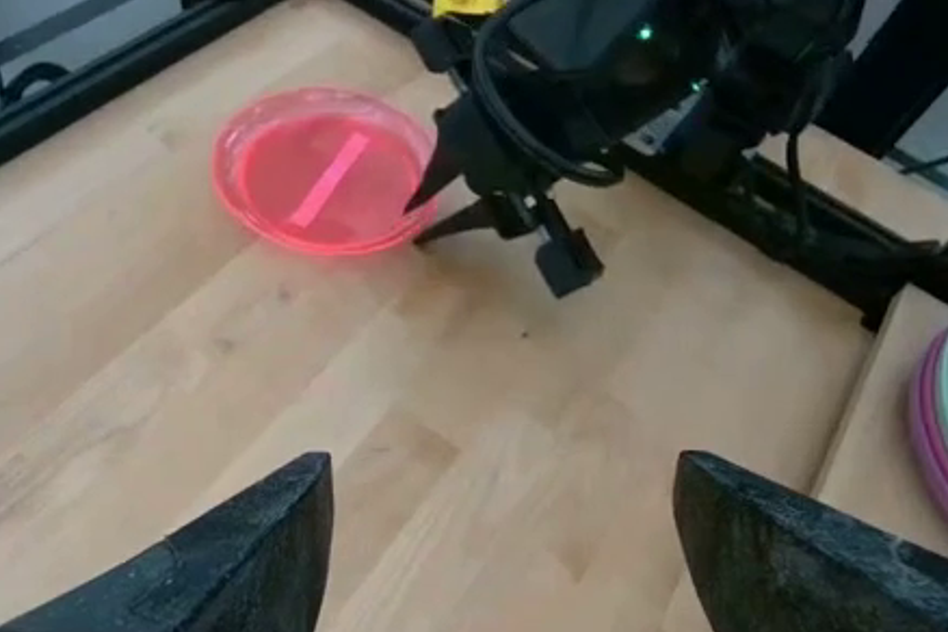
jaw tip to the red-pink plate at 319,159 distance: 435mm
